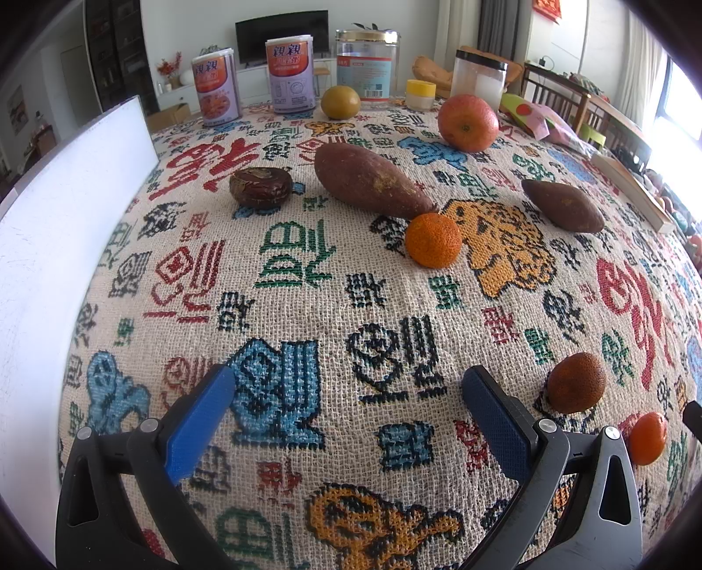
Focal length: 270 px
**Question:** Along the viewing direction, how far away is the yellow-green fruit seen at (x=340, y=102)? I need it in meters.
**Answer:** Roughly 0.28 m.

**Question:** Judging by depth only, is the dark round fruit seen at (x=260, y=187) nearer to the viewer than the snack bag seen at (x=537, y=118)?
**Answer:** Yep.

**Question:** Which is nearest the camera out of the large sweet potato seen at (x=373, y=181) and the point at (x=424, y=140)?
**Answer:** The large sweet potato seen at (x=373, y=181).

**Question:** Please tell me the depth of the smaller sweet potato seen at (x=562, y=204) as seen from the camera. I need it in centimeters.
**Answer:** Roughly 16 cm.

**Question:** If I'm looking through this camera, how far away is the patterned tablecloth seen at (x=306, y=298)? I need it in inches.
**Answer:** Roughly 5 in.

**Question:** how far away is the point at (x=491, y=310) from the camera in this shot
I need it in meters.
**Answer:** Roughly 0.13 m.

